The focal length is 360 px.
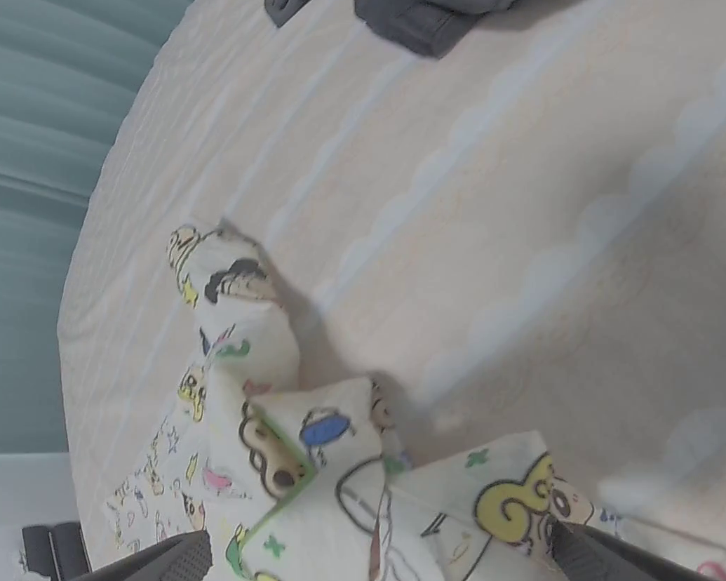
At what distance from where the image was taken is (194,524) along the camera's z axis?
241 millimetres

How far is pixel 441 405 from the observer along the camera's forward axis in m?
0.14

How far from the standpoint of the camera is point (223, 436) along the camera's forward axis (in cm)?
12.8

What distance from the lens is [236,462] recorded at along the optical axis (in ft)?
0.39

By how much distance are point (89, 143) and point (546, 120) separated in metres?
1.43

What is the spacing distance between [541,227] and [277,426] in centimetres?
12.6

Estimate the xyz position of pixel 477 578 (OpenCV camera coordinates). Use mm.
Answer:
(33, 80, 79)

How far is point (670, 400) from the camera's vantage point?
0.09 m

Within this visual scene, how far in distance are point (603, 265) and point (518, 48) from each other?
11.8 centimetres

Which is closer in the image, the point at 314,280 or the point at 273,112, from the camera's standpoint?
the point at 314,280

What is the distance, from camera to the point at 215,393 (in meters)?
0.14

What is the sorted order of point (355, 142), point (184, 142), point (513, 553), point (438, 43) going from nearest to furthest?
point (513, 553) < point (438, 43) < point (355, 142) < point (184, 142)

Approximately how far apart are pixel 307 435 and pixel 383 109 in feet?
0.59

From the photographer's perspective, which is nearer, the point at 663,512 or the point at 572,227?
the point at 663,512

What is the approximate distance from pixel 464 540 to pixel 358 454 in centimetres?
4.5

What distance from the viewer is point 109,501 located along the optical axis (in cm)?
37.1

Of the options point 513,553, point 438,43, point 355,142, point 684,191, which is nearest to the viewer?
point 513,553

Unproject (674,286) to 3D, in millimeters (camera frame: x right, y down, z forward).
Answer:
(104, -5, 99)

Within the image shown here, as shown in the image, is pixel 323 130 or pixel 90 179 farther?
pixel 90 179

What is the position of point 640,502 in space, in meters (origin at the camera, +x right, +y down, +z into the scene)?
(0.094, 0.067, 0.088)

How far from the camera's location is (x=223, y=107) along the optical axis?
365 millimetres

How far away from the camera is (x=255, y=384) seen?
145 mm

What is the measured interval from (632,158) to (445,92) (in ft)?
0.32
